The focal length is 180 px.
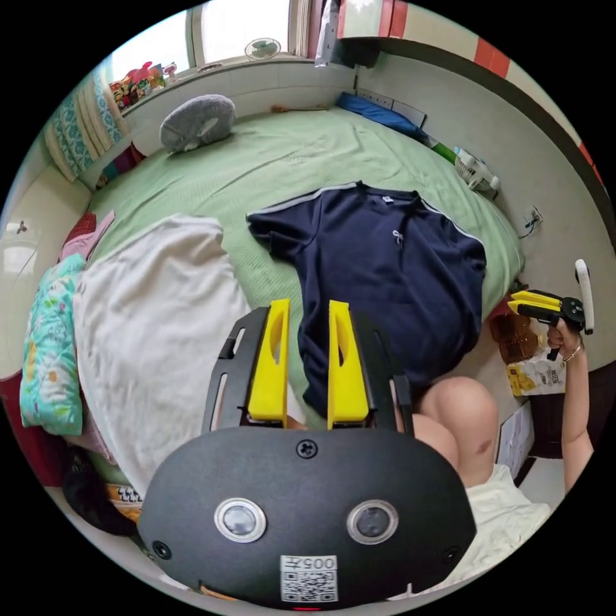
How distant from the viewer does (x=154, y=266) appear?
185 mm

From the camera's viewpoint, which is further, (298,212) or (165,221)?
(298,212)

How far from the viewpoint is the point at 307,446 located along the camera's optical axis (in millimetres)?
49

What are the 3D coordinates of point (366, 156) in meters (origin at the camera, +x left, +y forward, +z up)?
(-0.204, 0.492, 0.569)

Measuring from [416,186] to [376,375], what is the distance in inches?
25.75

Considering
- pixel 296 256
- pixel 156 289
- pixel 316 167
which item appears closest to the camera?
pixel 156 289

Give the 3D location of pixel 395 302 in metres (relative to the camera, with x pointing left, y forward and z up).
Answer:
(-0.164, 0.327, 0.020)

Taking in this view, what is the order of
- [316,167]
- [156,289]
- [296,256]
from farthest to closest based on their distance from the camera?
[316,167] > [296,256] > [156,289]

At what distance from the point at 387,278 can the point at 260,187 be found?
0.409 metres

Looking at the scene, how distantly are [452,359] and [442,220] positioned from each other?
1.179ft

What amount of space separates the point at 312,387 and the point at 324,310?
128 mm

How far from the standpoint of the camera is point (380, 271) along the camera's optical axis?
0.341m

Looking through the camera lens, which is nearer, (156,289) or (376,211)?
(156,289)

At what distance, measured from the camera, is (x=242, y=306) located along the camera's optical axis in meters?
0.236

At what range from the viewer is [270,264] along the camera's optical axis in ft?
1.129

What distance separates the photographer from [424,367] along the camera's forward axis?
0.312 metres

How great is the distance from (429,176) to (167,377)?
927 millimetres

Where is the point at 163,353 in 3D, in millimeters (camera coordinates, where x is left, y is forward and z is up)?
(171, 166, -47)

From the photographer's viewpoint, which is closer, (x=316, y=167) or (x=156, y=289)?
(x=156, y=289)

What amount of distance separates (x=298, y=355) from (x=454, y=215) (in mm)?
632

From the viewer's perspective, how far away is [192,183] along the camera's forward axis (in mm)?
435

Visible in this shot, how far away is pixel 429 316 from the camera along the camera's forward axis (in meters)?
0.320

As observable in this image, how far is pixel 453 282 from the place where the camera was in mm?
334
